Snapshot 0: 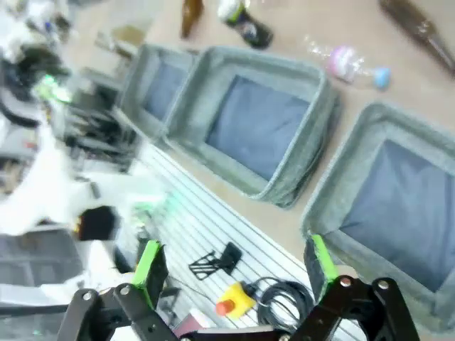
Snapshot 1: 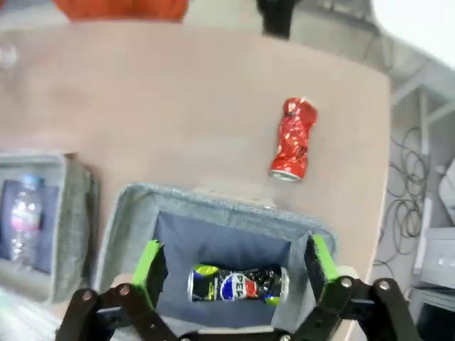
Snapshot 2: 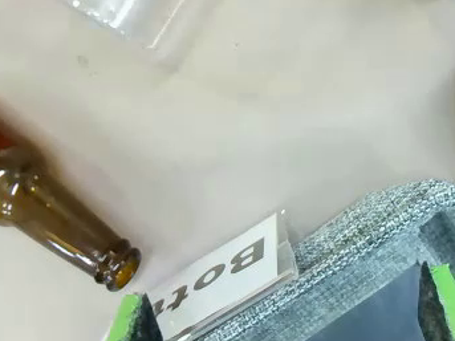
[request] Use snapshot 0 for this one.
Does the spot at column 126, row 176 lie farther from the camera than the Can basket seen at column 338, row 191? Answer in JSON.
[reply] {"answer": true}
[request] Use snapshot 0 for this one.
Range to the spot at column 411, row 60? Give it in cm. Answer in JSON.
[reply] {"answer_cm": 32.7}
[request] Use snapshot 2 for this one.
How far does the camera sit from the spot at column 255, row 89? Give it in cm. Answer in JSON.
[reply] {"answer_cm": 25.9}
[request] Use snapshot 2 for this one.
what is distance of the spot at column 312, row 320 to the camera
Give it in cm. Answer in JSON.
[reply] {"answer_cm": 23.4}
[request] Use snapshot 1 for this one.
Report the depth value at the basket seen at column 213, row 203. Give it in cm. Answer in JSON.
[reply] {"answer_cm": 30.7}
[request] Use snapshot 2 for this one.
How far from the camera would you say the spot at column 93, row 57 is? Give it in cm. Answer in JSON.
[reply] {"answer_cm": 28.4}
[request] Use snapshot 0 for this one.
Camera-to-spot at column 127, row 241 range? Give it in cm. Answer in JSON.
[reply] {"answer_cm": 101.6}
